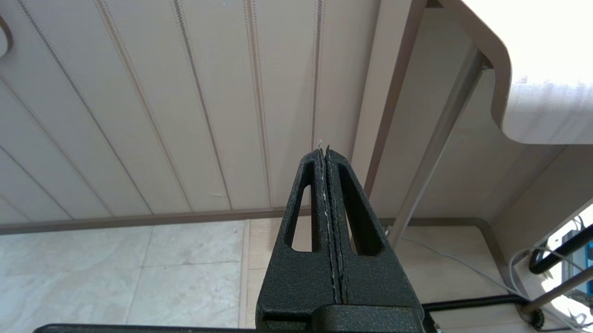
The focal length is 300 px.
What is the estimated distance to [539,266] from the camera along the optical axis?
86.8 cm

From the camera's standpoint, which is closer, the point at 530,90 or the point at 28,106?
the point at 530,90

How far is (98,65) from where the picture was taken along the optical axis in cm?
62.1

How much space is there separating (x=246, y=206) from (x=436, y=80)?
68.4 centimetres

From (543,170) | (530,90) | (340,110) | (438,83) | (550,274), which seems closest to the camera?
(530,90)

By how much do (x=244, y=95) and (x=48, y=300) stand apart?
2.890 ft

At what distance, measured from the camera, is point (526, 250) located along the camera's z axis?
907mm

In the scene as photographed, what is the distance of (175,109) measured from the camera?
2.346 ft

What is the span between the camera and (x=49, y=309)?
0.899 metres

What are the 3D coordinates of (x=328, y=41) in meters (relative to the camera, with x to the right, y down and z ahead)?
(0.058, -0.257, 0.612)

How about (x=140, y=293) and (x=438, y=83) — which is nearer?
(x=438, y=83)

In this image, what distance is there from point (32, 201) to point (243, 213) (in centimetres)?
65.8

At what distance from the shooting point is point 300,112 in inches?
29.25

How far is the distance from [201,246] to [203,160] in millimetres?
321

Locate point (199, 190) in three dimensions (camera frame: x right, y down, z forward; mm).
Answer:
(-309, 66, 942)

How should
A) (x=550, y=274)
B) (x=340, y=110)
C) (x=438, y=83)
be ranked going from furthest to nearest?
(x=550, y=274) → (x=340, y=110) → (x=438, y=83)

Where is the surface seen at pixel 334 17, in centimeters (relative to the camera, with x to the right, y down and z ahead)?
(6.6, -28.9, 57.8)

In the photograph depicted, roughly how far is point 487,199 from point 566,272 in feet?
0.983

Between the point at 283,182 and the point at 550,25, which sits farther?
the point at 283,182

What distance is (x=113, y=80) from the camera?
0.648 metres

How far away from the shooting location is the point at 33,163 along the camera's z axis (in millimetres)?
824

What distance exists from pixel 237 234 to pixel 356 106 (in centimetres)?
58.2

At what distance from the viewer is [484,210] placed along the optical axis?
1031 millimetres
